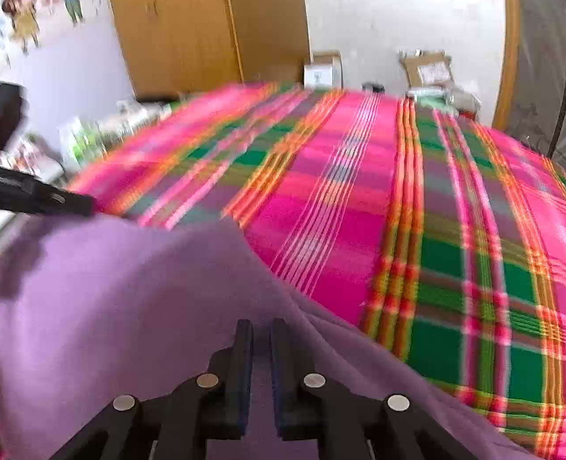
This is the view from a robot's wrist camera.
[request] Say which is nearer to the lens: the plaid blanket at (353, 210) or the garment at (110, 299).
[reply] garment
[request] Judging from the image, how far is pixel (280, 230) from pixel (457, 247) in mm?
[reply] 141
[request] Which one is less deep in the scene, pixel (439, 76) or pixel (47, 359)?
[reply] pixel (47, 359)
[request] please estimate depth for pixel (274, 113)
Use mm.
[reply] 387
[request] Is pixel (222, 114) farther from the camera than pixel (280, 230), or is it the other way around?
[reply] pixel (222, 114)
[request] How far away does pixel (129, 57) sit from the point where this was shot in mm?
[reply] 1069
[request] distance from the garment at (110, 299) to the plaid blanket at (353, 210) in mm?
[reply] 190
